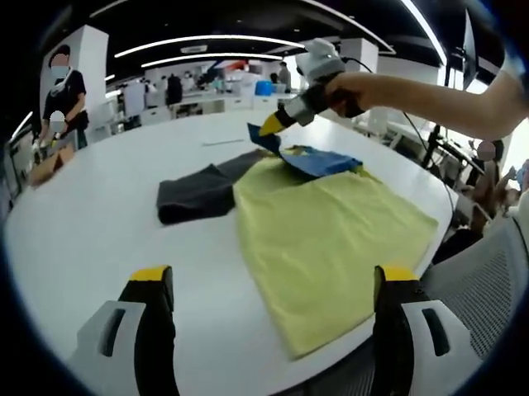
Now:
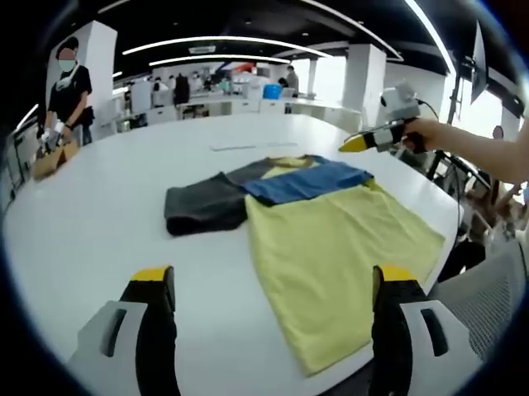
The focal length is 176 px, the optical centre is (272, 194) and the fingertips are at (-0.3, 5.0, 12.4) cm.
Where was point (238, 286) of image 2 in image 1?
[225, 269]
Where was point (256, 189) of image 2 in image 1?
[245, 178]
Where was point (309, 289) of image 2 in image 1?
[295, 270]
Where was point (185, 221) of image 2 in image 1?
[176, 210]
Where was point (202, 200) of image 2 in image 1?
[193, 191]
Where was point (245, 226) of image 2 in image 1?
[232, 213]
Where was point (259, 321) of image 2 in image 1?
[247, 303]
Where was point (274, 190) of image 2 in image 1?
[261, 178]
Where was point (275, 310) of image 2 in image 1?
[261, 291]
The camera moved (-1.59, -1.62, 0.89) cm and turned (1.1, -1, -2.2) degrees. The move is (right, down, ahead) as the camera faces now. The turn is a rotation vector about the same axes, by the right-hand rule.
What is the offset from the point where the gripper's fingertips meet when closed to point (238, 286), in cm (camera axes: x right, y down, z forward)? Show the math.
Same point in image 1: (225, 269)
Lens distortion: too large to triangulate
Depth by eye: about 17.7 cm
Right of the camera: about -3.8 cm
Down from the camera: about 10.4 cm
Offset = (right, down, depth) - fingertips = (-3.8, 10.4, 17.7) - (-0.3, 5.0, 12.4) = (-3.5, 5.4, 5.3) cm
Between the fingers? no
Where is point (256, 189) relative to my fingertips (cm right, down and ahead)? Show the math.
Same point in image 1: (245, 178)
Lens distortion: small
With the camera's turn undone = (245, 178) rotated by (-1.1, 1, 2.2) degrees = (249, 180)
Parallax in y = 180 - 189 = -9 px, too small to triangulate
Depth by eye: about 32.8 cm
Right of the camera = (x - centre x) * depth / focal length = (256 - 272) * 32.8 / 176 = -3.0 cm
Down from the camera = (y - centre y) * depth / focal length = (189 - 194) * 32.8 / 176 = -0.9 cm
Offset = (right, down, depth) - fingertips = (-3.0, -0.9, 32.8) - (-0.3, 5.0, 12.4) = (-2.7, -5.9, 20.4) cm
Between the fingers? no
